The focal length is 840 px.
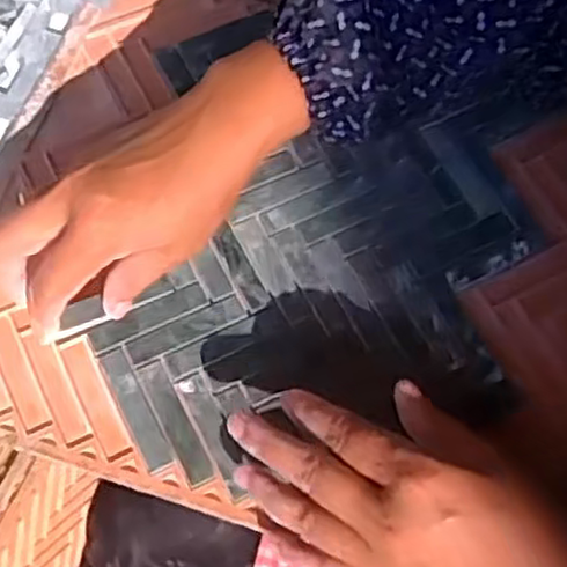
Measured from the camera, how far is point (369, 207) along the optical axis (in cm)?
45.7

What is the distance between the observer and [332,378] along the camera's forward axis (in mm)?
422

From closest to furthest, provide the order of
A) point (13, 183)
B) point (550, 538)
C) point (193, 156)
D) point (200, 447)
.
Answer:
1. point (550, 538)
2. point (193, 156)
3. point (200, 447)
4. point (13, 183)

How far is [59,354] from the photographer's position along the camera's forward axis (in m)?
0.417

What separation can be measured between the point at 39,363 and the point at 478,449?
8.44 inches

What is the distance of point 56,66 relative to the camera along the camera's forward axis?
0.477 m

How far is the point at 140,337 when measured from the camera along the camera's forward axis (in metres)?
0.419

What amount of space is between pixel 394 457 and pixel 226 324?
128mm

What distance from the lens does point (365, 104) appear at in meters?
0.367

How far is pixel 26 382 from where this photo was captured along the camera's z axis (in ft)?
1.348

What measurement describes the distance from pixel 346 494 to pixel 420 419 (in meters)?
0.049

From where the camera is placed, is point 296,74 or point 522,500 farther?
point 296,74

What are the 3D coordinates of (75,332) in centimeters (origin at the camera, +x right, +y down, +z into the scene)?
(-10.4, 2.4, 41.5)

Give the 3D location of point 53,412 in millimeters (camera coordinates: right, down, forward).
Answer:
(-112, 63, 406)

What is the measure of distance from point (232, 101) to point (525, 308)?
19.4 centimetres

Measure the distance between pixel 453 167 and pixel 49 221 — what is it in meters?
0.226

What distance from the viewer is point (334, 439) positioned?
0.351 metres

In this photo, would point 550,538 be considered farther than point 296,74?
No

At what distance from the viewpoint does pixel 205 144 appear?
365mm

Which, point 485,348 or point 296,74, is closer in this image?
point 296,74

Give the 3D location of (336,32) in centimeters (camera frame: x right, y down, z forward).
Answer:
(2.2, -10.7, 35.4)

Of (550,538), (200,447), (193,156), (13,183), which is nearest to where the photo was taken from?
(550,538)

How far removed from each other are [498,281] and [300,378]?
12.1 cm
